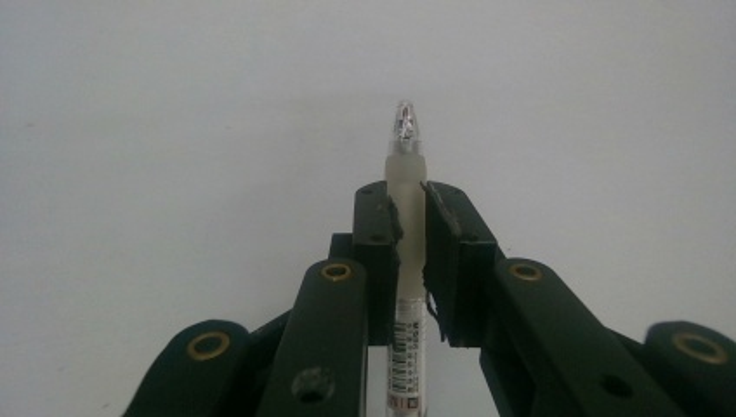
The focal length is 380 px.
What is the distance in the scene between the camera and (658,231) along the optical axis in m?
0.181

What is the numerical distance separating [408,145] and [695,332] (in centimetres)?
7.3

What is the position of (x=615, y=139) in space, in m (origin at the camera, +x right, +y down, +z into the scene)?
(0.136, -0.038, 0.206)

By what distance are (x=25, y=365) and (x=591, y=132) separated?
270mm

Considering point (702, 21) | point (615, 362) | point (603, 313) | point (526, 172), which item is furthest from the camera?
point (702, 21)

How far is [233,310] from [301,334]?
0.321 feet

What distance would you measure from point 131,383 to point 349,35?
0.649ft

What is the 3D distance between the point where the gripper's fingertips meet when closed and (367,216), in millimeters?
25

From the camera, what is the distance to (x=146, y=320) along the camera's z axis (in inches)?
5.49

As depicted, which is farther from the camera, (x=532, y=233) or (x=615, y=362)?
(x=532, y=233)

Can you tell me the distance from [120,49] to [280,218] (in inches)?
5.17

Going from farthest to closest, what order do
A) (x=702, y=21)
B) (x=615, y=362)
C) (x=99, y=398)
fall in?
(x=702, y=21) → (x=99, y=398) → (x=615, y=362)

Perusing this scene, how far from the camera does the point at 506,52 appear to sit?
22.8 centimetres

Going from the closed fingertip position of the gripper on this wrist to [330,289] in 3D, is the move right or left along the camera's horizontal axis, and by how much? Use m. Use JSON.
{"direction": "left", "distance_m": 0.017}

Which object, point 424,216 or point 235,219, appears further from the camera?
point 235,219

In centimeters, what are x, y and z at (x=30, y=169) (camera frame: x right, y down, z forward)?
(-14.7, -1.7, 16.2)

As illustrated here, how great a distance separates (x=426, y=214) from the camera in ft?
0.324

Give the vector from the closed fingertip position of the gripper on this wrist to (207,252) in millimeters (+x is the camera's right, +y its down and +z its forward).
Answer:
(-75, 16, 42)

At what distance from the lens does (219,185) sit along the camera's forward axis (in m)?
0.168

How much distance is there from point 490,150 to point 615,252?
0.245ft

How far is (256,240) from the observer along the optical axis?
0.518ft

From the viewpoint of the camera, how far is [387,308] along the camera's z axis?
8.0 centimetres

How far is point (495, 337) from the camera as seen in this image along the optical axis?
0.075 meters

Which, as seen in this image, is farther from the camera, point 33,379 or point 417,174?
point 33,379

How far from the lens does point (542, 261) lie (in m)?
0.167

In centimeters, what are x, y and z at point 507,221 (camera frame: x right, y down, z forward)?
(6.5, 0.6, 17.4)

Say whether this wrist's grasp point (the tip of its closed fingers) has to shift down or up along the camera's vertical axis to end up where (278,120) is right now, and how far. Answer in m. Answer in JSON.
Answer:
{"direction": "up", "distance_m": 0.046}
